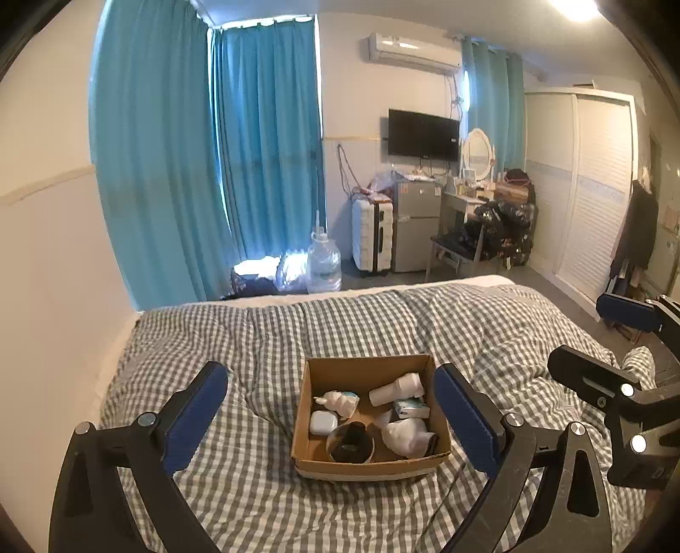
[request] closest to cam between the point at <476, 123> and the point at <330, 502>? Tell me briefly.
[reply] It looks like the point at <330, 502> is nearer.
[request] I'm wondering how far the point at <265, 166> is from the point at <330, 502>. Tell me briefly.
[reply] My estimate is 7.7 ft.
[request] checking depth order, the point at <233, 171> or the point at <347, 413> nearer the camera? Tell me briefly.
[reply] Should be the point at <347, 413>.
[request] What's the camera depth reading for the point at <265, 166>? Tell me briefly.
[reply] 6.8 ft from the camera.
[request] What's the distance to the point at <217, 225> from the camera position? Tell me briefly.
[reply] Around 6.5 ft.
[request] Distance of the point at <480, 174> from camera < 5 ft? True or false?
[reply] false
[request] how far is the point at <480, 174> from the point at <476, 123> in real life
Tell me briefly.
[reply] Best guess: 1.8 ft.
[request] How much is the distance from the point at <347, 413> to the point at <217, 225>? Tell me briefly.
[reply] Looks like 6.5 ft.
